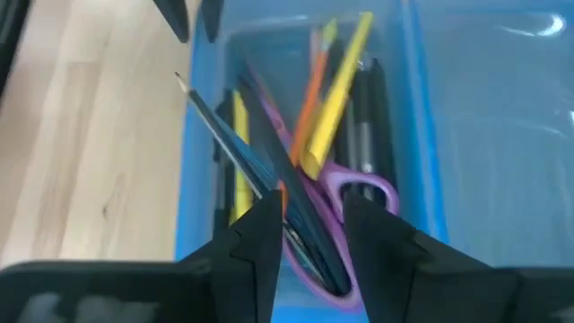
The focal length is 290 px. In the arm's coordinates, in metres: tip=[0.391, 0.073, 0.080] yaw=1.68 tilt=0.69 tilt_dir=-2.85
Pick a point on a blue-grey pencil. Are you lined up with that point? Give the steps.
Blue-grey pencil: at (235, 153)
Spot straight below the gripper: (319, 222)
Gap right in the image ≈ -0.047 m
Gap up in the image ≈ 0.039 m
Image right, in the arm's axes = (cos(yaw), sin(yaw)) = (cos(1.68), sin(1.68)) = (-0.109, 0.994)
Image up, in the arm's axes = (-sin(yaw), cos(yaw)) = (-0.994, -0.109)
Move = gap right * image right + gap up * image up = -0.047 * (-0.109, 0.994) + 0.039 * (-0.994, -0.109) = (-0.034, -0.051) m
Target = tip + move = (0.391, 0.073) + (-0.034, -0.051) = (0.357, 0.022) m
Distance to move = sqrt((-0.034)^2 + (-0.051)^2) = 0.061 m
Lined up (within 0.02 m)? 0.061 >= 0.02, so no
